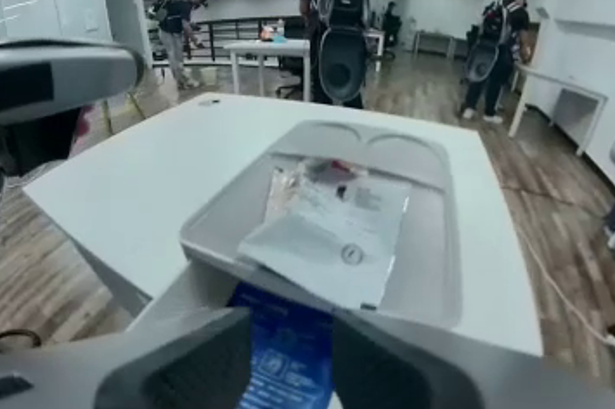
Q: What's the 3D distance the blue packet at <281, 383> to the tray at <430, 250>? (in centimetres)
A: 13.8 centimetres.
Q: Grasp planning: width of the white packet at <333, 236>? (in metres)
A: 0.087 metres.
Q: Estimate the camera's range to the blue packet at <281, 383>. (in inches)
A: 6.0 inches.
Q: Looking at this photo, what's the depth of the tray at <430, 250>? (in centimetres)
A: 16.8 centimetres.
